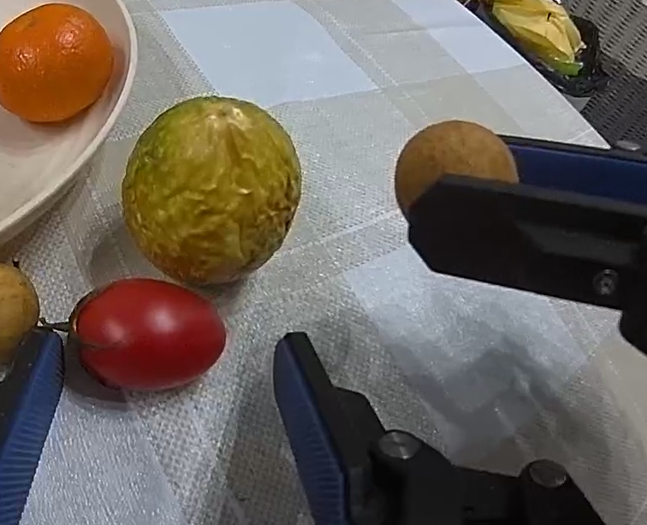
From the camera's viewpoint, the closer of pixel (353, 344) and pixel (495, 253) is pixel (495, 253).
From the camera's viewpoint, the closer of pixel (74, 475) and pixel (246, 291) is pixel (74, 475).
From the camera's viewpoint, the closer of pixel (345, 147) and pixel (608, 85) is pixel (345, 147).
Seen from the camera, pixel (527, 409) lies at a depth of 0.183 metres.
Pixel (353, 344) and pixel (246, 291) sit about 0.040 metres from each other.
